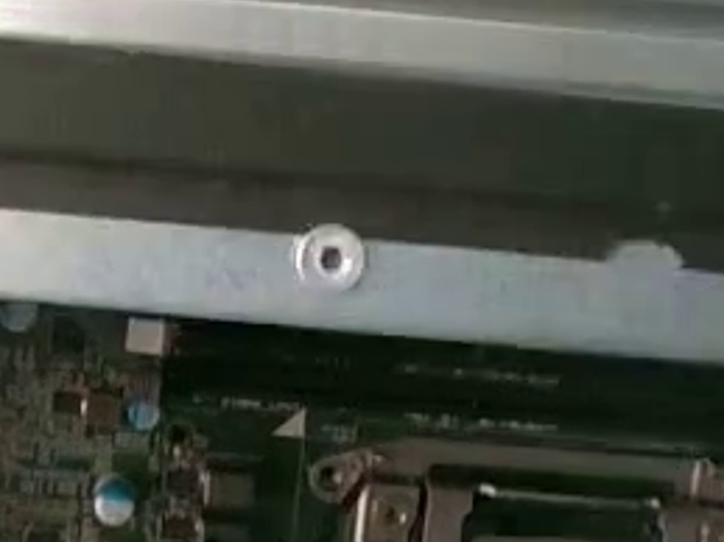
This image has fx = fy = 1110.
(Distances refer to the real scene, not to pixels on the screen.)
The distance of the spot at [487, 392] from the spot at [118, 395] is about 78 mm.
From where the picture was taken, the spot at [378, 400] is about 241 mm away.
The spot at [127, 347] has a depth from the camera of 212 mm.
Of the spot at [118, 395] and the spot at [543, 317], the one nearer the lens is the spot at [543, 317].
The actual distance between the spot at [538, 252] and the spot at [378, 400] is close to 159 mm.
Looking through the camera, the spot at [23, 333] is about 225 mm away.
